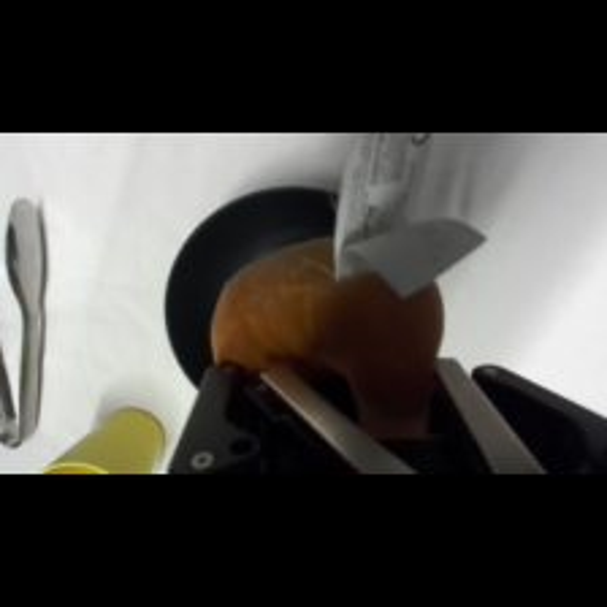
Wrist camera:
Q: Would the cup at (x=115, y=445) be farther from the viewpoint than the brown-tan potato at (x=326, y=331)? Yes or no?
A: Yes
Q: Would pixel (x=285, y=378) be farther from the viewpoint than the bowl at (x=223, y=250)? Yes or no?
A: No
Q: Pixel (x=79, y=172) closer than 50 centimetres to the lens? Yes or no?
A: Yes
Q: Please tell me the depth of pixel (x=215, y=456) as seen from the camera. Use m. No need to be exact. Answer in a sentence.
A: The z-distance from the camera to pixel (x=215, y=456) is 0.08 metres.
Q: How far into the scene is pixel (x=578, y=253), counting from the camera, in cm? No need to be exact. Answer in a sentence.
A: The z-distance from the camera to pixel (x=578, y=253) is 26 centimetres.
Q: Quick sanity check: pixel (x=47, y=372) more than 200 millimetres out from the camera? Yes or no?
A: Yes
